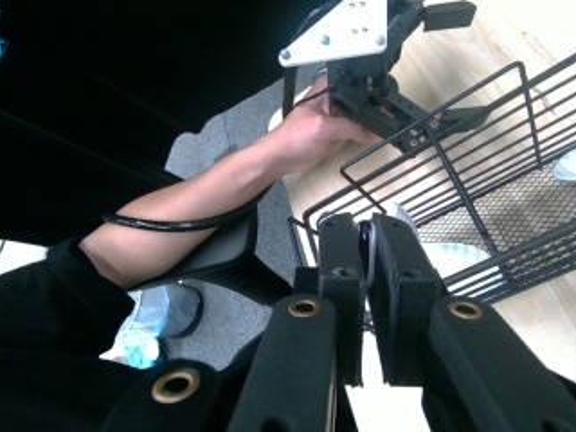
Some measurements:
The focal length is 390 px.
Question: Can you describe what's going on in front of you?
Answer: A person's bare arm reaches out from a dark sleeve, with the hand at a black gripper device that has a white plate on top. A wire basket with some white items in it sits on a light wood-look surface, and my own black gripper jaws are in the foreground. Grey flooring and a clear bag-like item are visible below.

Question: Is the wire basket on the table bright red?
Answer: No, the wire basket is black.

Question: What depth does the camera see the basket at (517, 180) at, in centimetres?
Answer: Roughly 30.9 centimetres

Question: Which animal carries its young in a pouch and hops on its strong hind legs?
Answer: A kangaroo does.

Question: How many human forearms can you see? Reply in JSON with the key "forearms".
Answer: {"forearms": 1}

